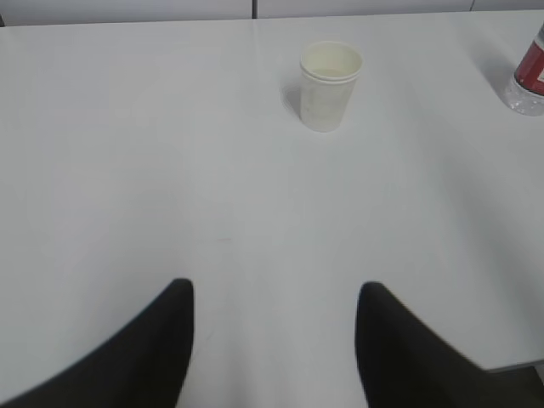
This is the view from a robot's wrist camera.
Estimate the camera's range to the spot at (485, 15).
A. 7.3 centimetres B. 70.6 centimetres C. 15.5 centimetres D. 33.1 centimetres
B
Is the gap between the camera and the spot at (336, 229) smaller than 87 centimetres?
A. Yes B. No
A
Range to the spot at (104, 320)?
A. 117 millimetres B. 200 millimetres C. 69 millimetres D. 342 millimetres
D
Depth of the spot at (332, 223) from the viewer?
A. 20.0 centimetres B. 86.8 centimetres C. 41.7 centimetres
C
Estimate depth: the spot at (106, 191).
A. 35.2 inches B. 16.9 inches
B
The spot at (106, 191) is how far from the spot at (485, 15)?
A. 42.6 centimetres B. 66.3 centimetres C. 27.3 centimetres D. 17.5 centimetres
B
